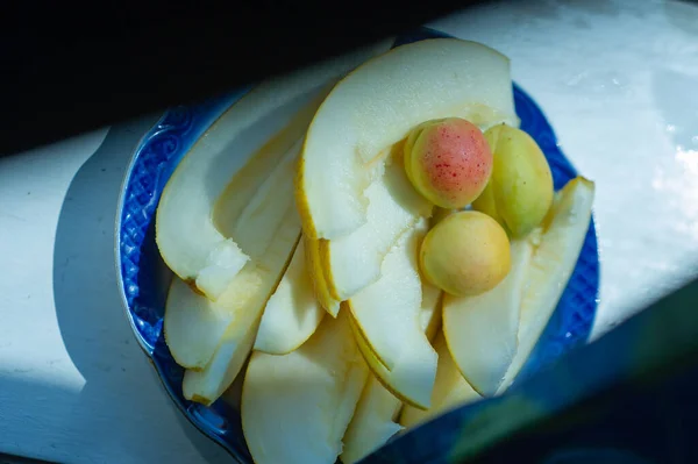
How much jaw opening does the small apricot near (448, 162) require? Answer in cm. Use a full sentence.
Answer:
The width across the small apricot near (448, 162) works out to 4.2 centimetres.
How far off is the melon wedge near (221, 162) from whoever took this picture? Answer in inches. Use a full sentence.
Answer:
The range from the camera to the melon wedge near (221, 162) is 19.9 inches.
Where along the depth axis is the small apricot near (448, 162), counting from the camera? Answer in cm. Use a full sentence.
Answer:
The small apricot near (448, 162) has a depth from the camera of 47.8 centimetres.
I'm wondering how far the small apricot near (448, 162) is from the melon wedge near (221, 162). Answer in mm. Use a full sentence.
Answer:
The Euclidean distance from the melon wedge near (221, 162) to the small apricot near (448, 162) measures 109 millimetres.
